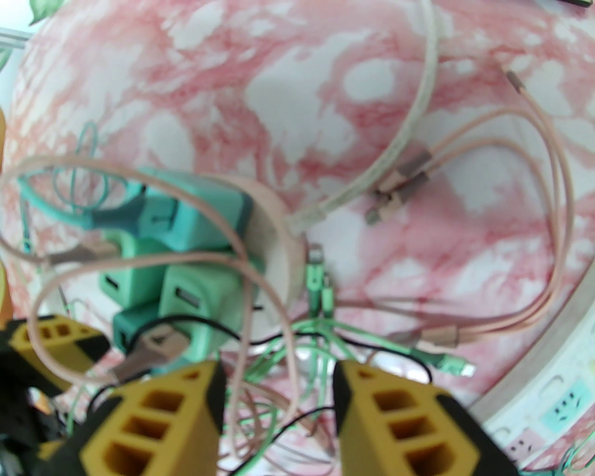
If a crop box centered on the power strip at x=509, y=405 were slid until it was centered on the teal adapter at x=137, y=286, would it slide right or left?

Left.

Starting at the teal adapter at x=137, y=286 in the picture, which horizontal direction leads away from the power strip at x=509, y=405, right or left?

Left.

